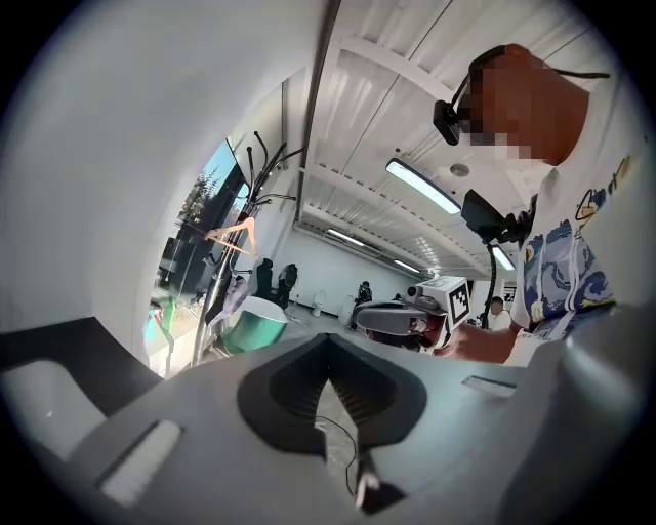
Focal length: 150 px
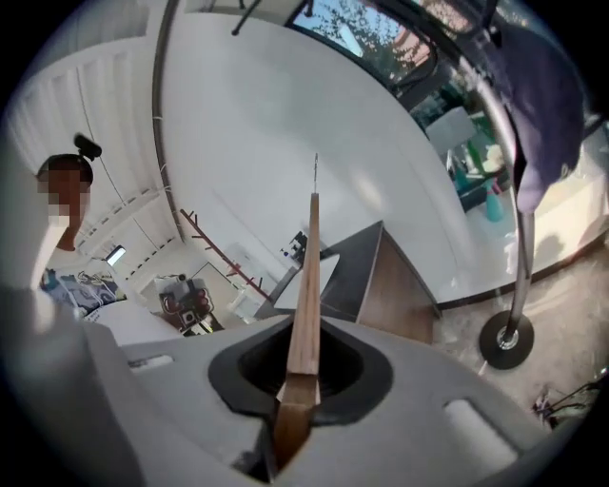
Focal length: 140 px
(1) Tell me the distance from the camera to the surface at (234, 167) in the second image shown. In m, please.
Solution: Depth: 0.77 metres.
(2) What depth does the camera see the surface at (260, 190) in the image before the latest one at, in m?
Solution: 0.68 metres, roughly.
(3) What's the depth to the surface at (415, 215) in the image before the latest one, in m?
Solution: That's 2.68 metres.
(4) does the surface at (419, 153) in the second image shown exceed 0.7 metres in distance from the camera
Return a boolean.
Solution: false
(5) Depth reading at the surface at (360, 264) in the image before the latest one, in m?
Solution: The surface at (360, 264) in the image before the latest one sits about 4.70 metres away.
